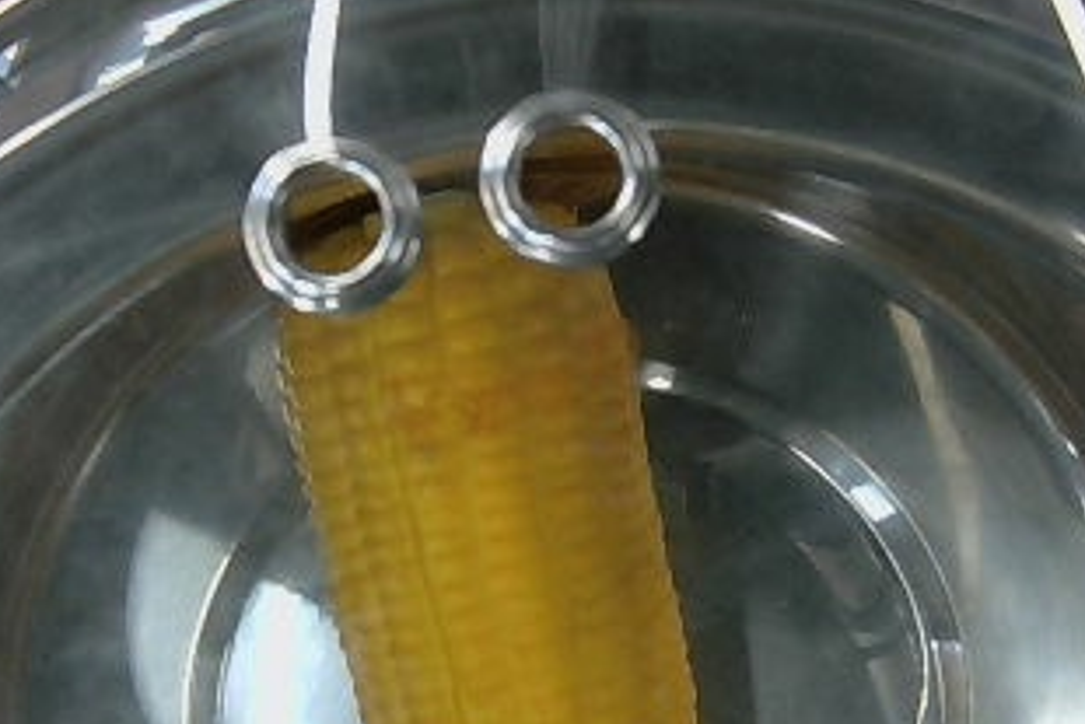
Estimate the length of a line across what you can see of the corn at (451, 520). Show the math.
Physical size ≈ 4.8 cm
Endpoints: (322, 552), (652, 472)
Apparent size = √((652 - 322)² + (552 - 472)²) = 340 px
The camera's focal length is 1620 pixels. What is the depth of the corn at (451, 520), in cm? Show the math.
Depth = focal length · physical size / apparent size = 1620 · 4.8 / 340 = 22.9 cm
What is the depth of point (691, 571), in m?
0.282
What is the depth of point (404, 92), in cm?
18.1
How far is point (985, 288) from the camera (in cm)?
22.3
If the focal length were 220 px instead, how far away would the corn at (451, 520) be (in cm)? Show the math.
Depth = focal length · physical size / apparent size = 220 · 4.8 / 340 = 3.1 cm
